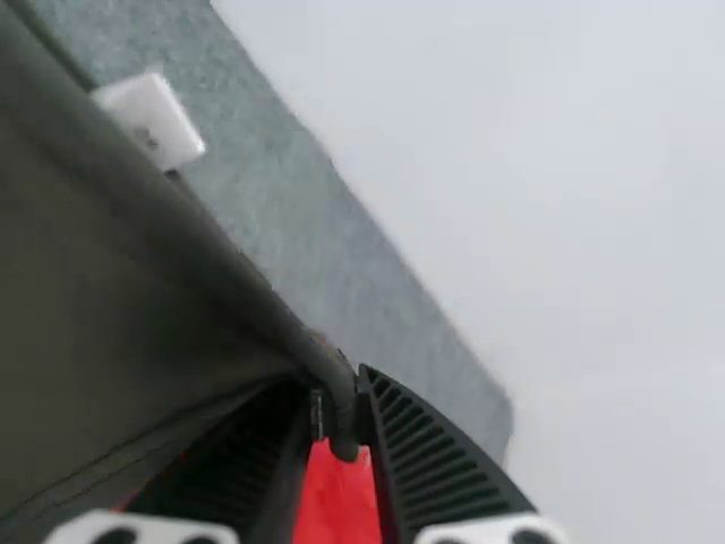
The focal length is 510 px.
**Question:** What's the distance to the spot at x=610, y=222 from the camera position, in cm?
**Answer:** 46.8

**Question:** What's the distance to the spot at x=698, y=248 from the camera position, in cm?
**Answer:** 45.2

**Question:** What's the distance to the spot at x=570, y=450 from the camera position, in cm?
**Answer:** 61.2

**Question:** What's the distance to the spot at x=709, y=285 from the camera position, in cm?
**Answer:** 47.1

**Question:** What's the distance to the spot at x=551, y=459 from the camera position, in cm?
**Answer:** 62.3

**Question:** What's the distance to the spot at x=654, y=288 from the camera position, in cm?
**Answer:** 49.5

